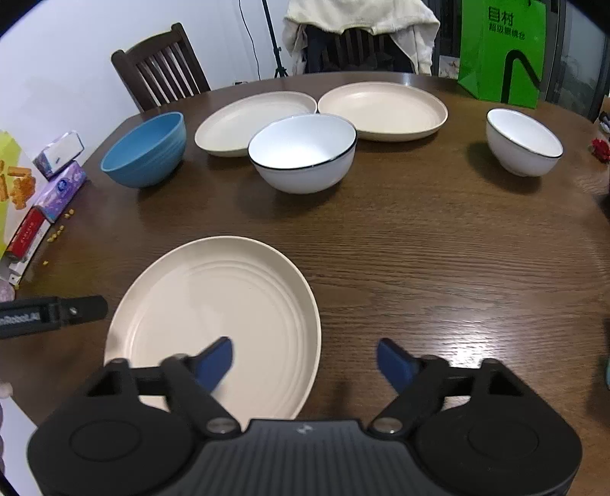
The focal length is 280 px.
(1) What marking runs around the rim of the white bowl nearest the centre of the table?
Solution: A thin dark line
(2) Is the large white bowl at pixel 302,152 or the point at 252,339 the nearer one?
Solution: the point at 252,339
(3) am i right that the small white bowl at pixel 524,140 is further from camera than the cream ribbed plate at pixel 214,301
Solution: yes
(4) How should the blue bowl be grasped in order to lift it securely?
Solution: Grip its rim gently, keeping it level
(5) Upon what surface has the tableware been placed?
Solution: The tableware has been placed on a brown wooden table.
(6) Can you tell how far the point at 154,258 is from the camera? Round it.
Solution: 29 cm
